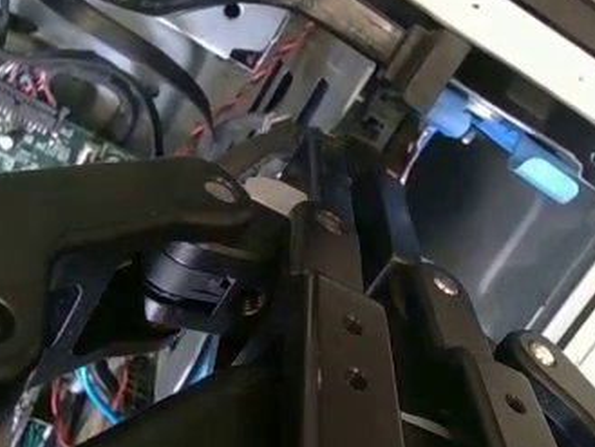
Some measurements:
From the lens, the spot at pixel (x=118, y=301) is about one hundred eight millimetres away.
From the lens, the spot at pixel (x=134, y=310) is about one hundred nine millimetres away.
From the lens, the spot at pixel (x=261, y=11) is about two hundred millimetres away.
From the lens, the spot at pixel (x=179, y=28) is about two hundred millimetres away.
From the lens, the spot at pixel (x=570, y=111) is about one hundred sixty millimetres away.
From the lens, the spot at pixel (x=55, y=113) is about two hundred seventy-nine millimetres away.
